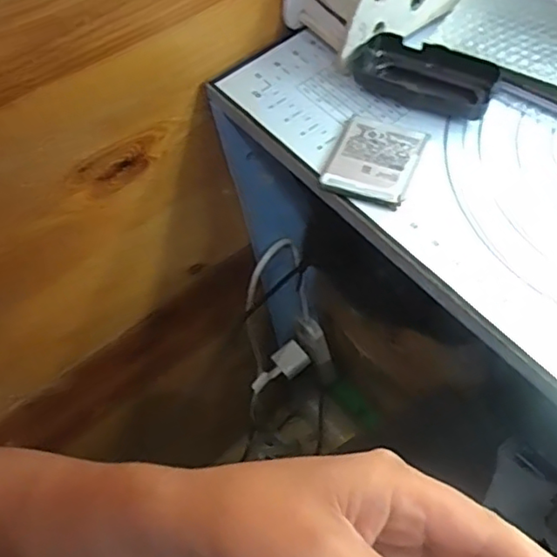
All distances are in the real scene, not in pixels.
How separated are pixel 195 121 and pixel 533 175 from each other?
278 millimetres

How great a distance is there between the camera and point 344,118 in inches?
18.04

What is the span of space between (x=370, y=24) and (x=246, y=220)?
245 millimetres

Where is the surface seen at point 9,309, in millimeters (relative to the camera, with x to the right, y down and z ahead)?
(-228, 26, 532)

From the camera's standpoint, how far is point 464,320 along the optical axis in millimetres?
372

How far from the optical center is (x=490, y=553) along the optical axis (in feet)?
0.73

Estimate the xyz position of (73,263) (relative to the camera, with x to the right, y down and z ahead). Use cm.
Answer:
(-17.6, -1.3, 53.7)

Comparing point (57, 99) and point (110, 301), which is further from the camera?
point (110, 301)

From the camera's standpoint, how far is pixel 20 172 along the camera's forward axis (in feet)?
1.48

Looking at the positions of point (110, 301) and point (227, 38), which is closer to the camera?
point (227, 38)

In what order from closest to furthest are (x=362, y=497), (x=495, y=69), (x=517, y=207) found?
(x=362, y=497) → (x=517, y=207) → (x=495, y=69)

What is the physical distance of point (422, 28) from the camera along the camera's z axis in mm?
491

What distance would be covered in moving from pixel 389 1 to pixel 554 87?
0.14m

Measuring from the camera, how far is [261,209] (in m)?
0.63

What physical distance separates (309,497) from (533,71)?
36.1cm

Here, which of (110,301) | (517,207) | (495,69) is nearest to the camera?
(517,207)

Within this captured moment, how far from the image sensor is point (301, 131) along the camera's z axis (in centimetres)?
45.9

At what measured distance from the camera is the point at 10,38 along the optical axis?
14.95 inches

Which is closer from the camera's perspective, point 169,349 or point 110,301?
point 110,301

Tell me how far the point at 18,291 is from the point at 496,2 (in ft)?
1.51

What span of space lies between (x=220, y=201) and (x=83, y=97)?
0.631 feet

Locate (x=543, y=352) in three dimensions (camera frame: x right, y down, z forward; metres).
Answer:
(0.160, 0.045, 0.353)

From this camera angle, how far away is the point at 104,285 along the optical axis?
0.58m
